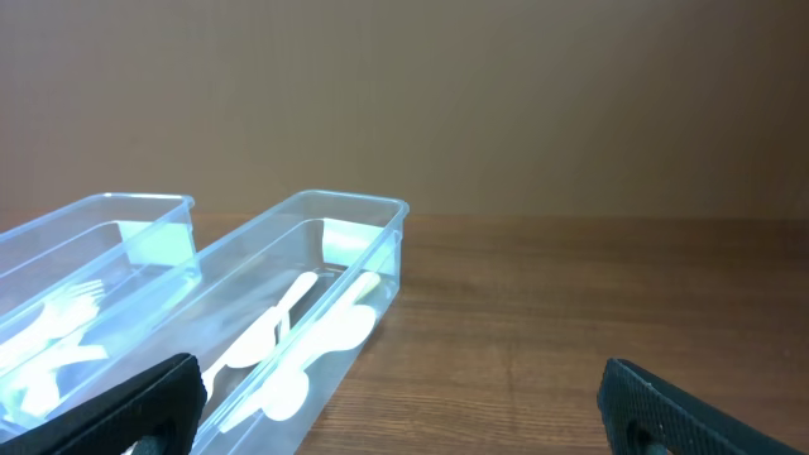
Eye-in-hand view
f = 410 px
[request] does the container at pixel column 326, row 234 fall within 7 in of gripper tips
Answer in JSON.
[reply] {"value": false}
